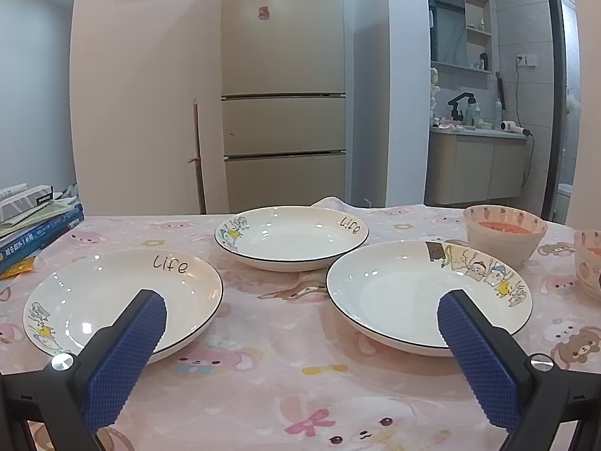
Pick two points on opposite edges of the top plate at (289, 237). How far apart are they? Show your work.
Physical span ≈ 19.7 cm
Opposite edges: (215, 235), (364, 241)
Apparent span = √((364 - 215)² + (241 - 235)²) = 149 px
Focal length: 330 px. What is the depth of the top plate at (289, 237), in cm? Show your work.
Distance = focal length · physical span / apparent span = 330 · 19.7 / 149 = 43.6 cm
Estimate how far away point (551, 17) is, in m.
1.467
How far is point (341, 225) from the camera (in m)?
0.485
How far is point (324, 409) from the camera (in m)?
0.186
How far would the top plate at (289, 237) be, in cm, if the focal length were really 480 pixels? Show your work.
Distance = focal length · physical span / apparent span = 480 · 19.7 / 149 = 63.5 cm
